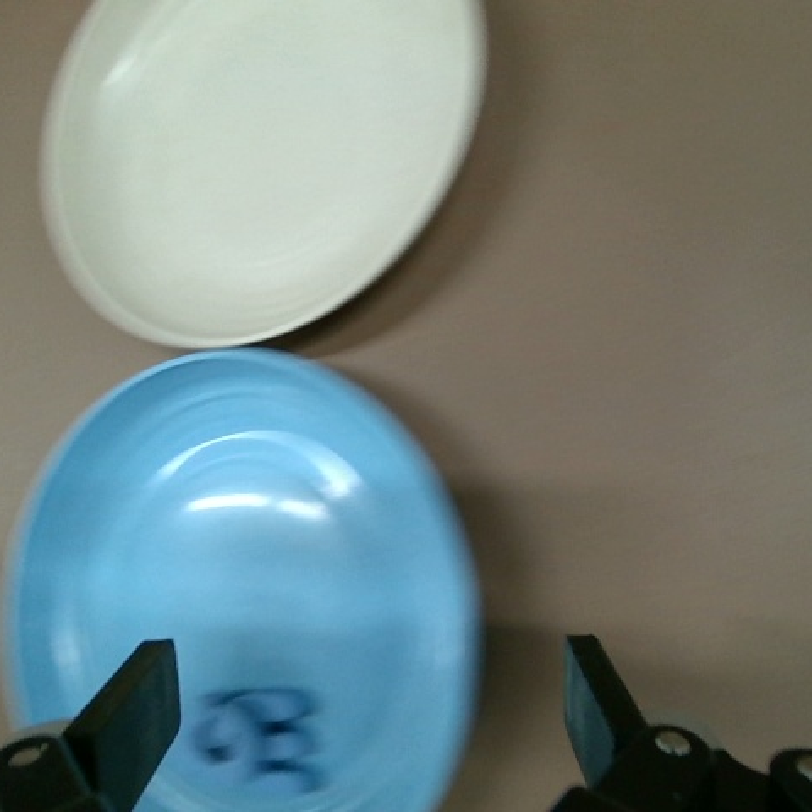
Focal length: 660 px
Suppose the image is cut in two down the middle and only the right piece is saved. Is the blue letter in the saved piece? no
Shifting the gripper to the camera's right: is that moving closer to the blue letter? no
